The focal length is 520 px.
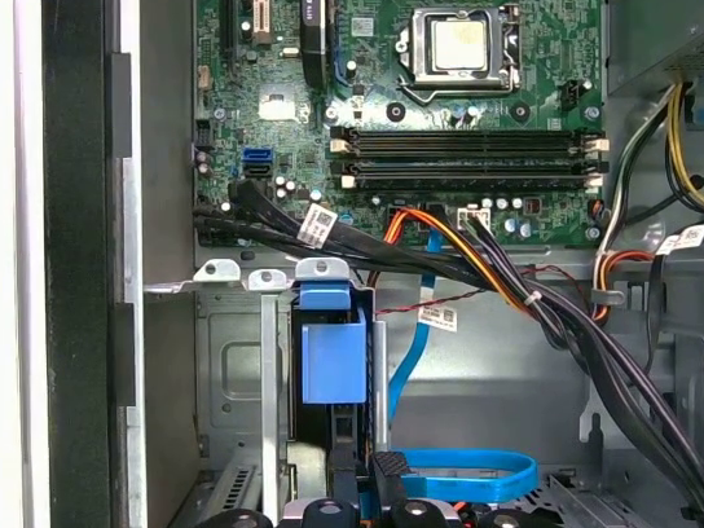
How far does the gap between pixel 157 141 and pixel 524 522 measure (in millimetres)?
209

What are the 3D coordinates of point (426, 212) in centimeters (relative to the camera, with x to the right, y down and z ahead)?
(4.0, -2.7, 27.8)

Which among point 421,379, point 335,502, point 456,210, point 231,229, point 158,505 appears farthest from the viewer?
point 421,379

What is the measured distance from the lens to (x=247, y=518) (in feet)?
0.363

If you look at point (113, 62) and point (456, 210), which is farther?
point (456, 210)

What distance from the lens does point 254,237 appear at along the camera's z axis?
0.842 ft

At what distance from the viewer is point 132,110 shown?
15.6 centimetres

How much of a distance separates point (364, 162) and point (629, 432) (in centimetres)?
19.3

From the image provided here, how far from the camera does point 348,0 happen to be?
0.314 m

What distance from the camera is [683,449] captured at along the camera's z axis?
20.8cm

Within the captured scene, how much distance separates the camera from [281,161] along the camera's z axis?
1.004 ft

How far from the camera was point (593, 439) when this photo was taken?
27.4 cm

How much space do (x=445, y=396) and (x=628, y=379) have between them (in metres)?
0.119

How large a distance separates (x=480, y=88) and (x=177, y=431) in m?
0.262

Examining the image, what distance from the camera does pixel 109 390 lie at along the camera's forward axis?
0.149 meters

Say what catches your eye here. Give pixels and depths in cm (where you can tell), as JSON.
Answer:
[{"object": "flat bright-blue data cable", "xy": [469, 489]}, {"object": "blue plastic carrier", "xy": [324, 355], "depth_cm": 16.8}]

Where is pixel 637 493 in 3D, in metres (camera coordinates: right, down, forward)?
(0.160, 0.129, 0.288)

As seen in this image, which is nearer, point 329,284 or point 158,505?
point 329,284
